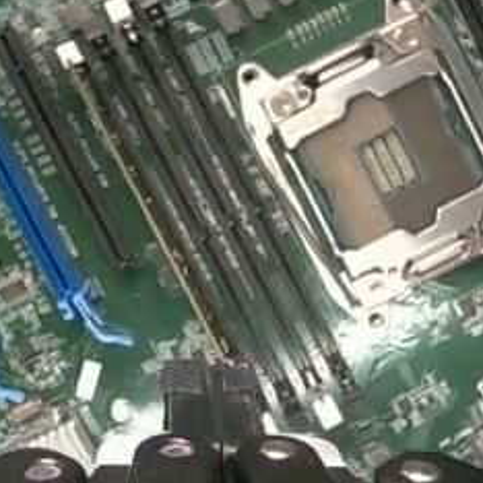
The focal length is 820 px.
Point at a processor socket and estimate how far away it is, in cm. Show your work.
Pixel: (378, 141)
Edges: (334, 51), (445, 272)
Size in pixels = √((445 - 334)² + (272 - 51)²) = 247 px
Actual size ≈ 8.4 cm
Distance from the camera = focal length × actual size / size in pixels = 820 × 8.4 / 247 = 27.9 cm
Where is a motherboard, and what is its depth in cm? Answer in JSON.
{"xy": [265, 79], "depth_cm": 27.6}
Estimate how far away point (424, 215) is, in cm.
27.5
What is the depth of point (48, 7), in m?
0.277
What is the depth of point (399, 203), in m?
0.275
